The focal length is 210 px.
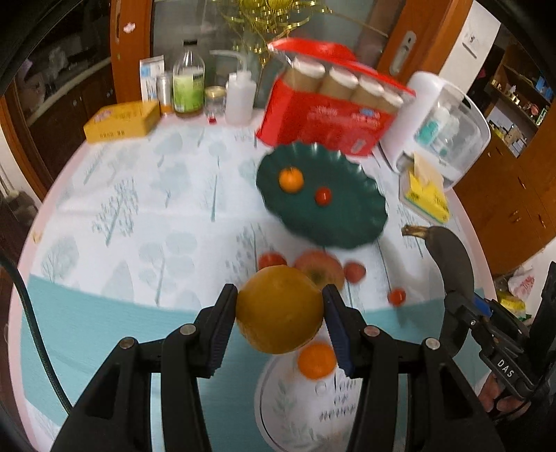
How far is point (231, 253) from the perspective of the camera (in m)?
0.28

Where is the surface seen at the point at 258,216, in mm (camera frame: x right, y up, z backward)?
(-27, 29, -322)

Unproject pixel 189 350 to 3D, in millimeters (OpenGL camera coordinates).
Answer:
(-34, -45, -70)

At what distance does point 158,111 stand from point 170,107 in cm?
3.1

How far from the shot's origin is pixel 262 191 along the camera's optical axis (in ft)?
1.03

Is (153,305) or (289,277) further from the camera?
(153,305)

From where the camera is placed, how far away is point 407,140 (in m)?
0.40

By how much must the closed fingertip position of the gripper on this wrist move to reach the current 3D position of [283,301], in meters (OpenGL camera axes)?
(0.004, 0.002, 0.026)

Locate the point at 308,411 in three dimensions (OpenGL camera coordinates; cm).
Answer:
(3.8, -21.3, -19.2)

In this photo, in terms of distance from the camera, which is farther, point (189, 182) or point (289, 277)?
point (189, 182)

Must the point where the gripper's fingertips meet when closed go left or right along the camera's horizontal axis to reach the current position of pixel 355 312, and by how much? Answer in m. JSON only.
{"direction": "right", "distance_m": 0.038}

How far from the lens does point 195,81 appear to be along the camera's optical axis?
13.81 inches

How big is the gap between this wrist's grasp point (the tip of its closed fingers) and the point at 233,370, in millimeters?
149

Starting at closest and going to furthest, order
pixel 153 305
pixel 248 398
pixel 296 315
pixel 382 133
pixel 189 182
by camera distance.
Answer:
pixel 296 315 → pixel 248 398 → pixel 153 305 → pixel 189 182 → pixel 382 133

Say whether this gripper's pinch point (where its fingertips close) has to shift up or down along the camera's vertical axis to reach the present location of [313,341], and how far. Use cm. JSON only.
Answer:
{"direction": "down", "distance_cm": 9.8}

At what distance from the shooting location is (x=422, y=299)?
1.011 ft

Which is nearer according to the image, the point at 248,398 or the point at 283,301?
the point at 283,301

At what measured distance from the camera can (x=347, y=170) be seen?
1.363 ft

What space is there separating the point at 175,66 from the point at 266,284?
49.3cm

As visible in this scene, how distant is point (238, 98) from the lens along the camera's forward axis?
15.12 inches

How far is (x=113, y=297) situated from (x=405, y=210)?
56.2 centimetres

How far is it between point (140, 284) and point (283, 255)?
199mm

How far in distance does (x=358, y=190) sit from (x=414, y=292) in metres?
0.23

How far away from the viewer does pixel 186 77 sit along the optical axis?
0.33 m

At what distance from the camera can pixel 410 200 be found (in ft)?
1.35

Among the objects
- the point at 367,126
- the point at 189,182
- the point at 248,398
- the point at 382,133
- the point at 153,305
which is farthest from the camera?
the point at 382,133

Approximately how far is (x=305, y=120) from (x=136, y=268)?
1.217 feet
